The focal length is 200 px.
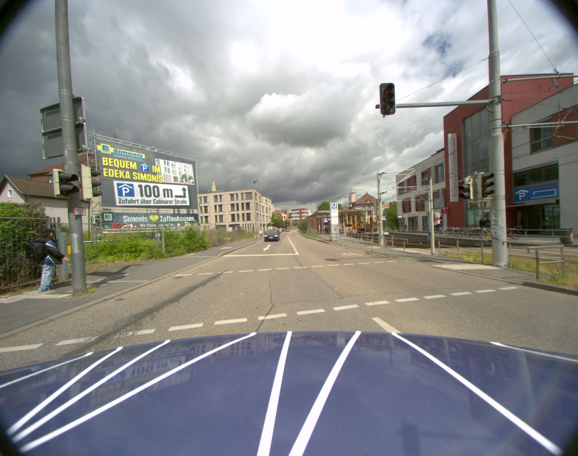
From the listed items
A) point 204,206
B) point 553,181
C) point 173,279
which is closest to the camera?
point 173,279

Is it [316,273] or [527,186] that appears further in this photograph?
[527,186]

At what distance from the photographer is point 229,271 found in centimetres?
833

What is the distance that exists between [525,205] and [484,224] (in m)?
4.86

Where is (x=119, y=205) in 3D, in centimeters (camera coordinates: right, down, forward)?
(-1087, -155, 1289)

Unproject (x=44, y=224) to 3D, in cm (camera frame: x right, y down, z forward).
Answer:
(-729, -18, 602)

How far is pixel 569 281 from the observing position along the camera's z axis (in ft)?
16.1

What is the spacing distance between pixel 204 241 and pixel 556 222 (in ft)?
101

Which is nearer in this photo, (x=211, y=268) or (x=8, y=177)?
(x=211, y=268)

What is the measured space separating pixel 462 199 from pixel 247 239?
27.0m

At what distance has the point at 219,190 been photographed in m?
68.1

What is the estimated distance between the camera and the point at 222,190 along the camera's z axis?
67651mm

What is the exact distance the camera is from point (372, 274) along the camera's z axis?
7.14 m

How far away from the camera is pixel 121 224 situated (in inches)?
511

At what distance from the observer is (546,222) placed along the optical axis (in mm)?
19236

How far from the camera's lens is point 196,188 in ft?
55.4

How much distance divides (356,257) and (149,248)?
37.8 ft

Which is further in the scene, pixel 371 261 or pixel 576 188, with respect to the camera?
pixel 576 188

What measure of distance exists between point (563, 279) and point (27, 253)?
14.4 meters

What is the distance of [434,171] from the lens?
32.3 m

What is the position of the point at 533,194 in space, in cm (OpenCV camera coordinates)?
(2308, -342, 1922)

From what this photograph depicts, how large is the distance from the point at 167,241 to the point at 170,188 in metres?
5.37

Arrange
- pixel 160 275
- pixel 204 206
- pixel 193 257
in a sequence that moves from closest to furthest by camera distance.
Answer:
1. pixel 160 275
2. pixel 193 257
3. pixel 204 206
